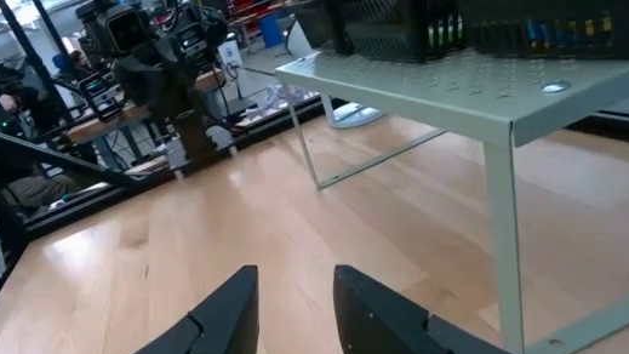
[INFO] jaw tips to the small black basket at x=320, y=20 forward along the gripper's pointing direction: 30.2 cm.
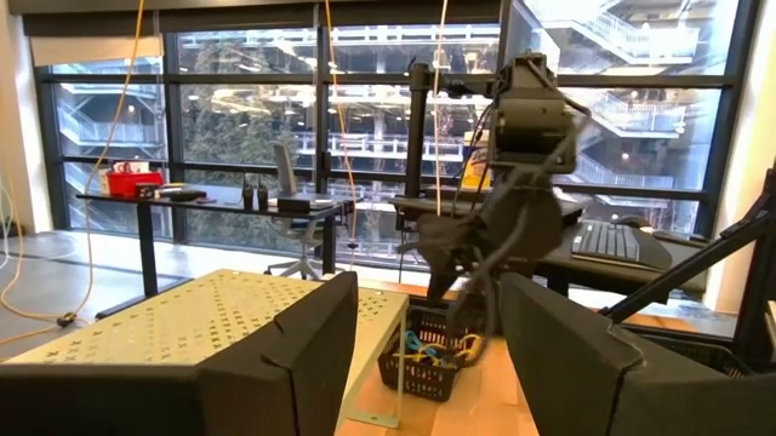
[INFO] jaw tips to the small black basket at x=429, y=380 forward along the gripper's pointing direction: 28.3 cm.
